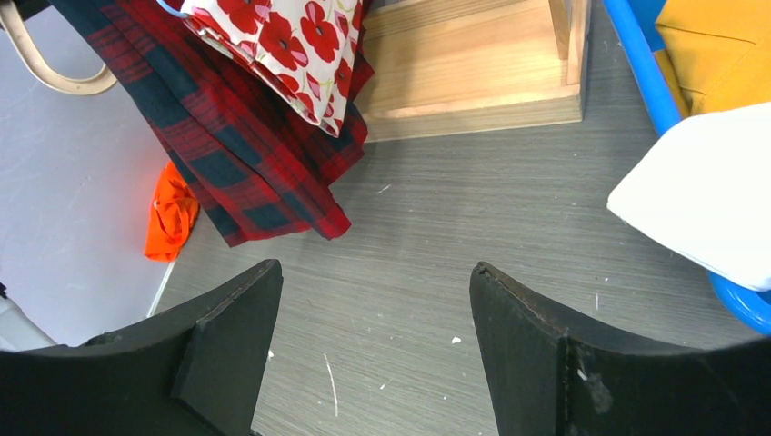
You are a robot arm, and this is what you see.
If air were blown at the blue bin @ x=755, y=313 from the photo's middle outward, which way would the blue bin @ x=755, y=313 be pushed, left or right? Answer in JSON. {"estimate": "right"}
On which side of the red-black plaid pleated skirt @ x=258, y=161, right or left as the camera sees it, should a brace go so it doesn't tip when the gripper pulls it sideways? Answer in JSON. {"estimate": "right"}
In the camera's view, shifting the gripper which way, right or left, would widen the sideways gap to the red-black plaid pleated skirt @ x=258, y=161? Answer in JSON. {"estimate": "right"}
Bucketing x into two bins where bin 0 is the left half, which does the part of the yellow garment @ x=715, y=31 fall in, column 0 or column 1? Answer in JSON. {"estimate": "column 1"}
